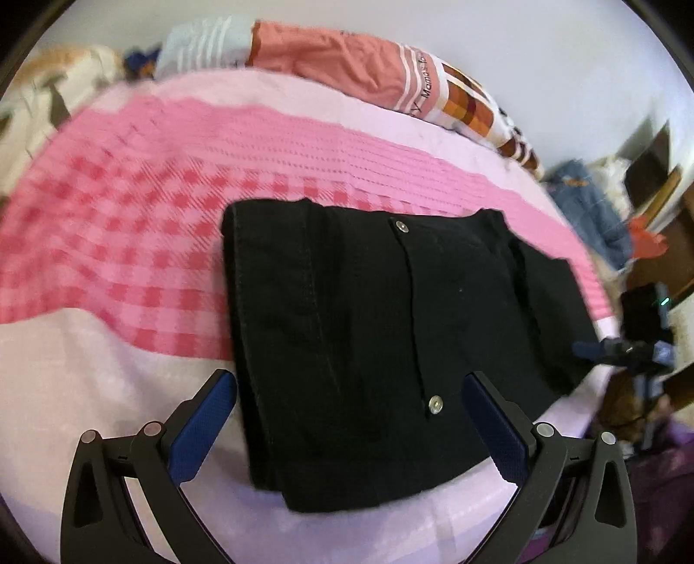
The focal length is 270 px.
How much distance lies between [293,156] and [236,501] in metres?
0.262

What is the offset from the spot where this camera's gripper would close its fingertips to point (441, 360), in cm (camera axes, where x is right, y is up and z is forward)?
(5.3, -0.4, 1.2)

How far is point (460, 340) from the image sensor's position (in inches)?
6.24

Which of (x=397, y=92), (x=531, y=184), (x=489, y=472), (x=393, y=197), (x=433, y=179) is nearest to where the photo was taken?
(x=489, y=472)

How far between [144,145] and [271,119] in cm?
14.4

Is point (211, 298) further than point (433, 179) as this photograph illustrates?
No

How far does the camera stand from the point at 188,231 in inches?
5.75

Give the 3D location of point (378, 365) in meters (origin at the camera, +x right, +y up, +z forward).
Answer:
(0.013, -0.033, 0.120)

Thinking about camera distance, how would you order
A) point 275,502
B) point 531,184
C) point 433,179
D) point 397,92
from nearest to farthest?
point 275,502 → point 433,179 → point 397,92 → point 531,184

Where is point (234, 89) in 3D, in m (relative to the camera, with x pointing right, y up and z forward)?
(-0.152, 0.267, 0.249)

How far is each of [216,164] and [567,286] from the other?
468 millimetres

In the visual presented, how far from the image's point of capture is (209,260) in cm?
14.3

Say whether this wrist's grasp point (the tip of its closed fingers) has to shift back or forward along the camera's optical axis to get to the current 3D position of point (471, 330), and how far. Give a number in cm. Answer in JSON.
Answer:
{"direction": "forward", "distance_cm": 3.8}

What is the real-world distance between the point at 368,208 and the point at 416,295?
0.113 metres

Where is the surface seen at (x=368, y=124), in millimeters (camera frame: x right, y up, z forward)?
(27, 239, 324)

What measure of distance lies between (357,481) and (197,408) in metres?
0.067

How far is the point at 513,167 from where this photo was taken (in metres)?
0.550

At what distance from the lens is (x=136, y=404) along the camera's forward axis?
0.091 metres

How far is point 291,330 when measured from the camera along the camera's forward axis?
105 mm

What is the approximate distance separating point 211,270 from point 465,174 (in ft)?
1.298

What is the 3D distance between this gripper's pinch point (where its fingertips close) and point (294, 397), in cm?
4.2

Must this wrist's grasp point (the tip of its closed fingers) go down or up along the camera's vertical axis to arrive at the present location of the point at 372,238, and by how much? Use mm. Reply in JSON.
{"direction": "up", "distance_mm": 65}

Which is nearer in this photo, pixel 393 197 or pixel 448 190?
pixel 393 197

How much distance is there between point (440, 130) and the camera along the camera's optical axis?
1.459ft

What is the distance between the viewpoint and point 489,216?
0.273 metres

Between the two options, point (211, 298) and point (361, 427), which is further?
point (211, 298)

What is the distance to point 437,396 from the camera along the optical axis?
0.131 meters
